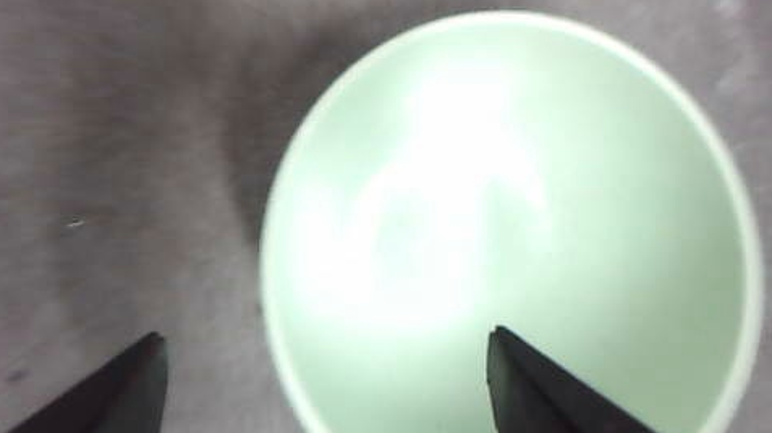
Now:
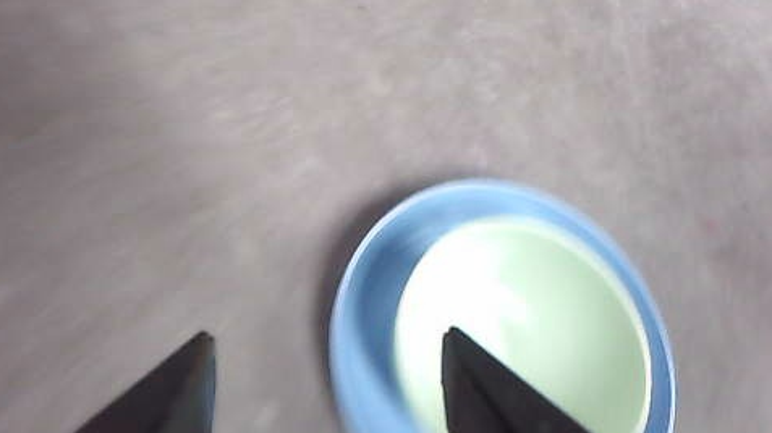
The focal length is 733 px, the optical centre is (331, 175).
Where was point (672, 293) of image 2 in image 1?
out of view
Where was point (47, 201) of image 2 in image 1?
out of view
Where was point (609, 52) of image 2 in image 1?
out of view
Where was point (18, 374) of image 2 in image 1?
out of view
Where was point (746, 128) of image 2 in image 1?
out of view
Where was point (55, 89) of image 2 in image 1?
out of view
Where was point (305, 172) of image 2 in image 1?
out of view
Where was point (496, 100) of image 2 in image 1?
out of view
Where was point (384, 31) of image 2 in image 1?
out of view
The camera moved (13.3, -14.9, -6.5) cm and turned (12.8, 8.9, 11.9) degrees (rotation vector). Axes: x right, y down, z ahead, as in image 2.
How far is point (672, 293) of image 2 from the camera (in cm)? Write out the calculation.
Match in image 1: out of view, so can't triangulate
Estimated depth ≈ 46.9 cm
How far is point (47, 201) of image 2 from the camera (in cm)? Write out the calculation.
Match in image 1: out of view, so can't triangulate
Estimated depth ≈ 38.7 cm
